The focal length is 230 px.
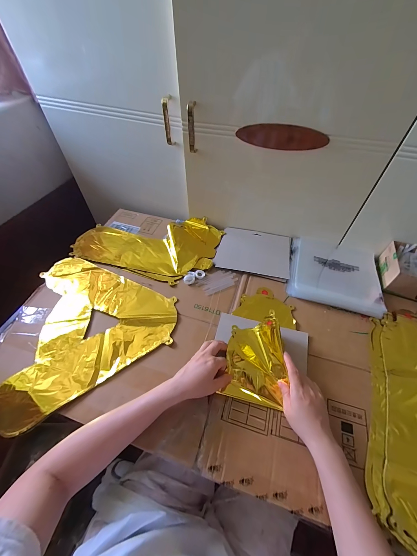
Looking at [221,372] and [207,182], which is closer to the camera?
[221,372]

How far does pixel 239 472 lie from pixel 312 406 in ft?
0.511

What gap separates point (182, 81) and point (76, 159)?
1.866ft

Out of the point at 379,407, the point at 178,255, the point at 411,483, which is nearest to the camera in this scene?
the point at 411,483

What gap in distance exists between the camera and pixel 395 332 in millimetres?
505

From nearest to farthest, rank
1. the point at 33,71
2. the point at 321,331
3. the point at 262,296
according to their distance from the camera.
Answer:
the point at 321,331, the point at 262,296, the point at 33,71

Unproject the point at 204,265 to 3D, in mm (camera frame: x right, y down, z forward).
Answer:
(-11, -33, 617)

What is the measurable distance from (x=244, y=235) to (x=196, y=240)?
0.480 feet

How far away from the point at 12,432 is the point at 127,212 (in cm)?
62.9

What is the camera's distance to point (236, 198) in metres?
0.912

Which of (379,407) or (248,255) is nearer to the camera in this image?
(379,407)

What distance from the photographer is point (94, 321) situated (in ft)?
1.697

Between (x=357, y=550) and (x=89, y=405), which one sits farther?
(x=89, y=405)

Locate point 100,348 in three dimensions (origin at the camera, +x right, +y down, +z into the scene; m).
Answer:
(-0.223, 0.146, 0.472)

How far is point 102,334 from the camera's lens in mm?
495

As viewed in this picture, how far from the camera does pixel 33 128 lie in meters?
0.908

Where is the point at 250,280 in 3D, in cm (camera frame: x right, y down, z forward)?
(10.9, 0.8, 59.5)

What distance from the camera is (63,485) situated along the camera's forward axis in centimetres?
29.1

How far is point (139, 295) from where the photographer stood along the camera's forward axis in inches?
21.97

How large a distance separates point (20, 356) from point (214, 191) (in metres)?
0.777

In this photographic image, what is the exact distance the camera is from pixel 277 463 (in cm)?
36.9

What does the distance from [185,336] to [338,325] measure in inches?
13.71

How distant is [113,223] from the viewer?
747 millimetres
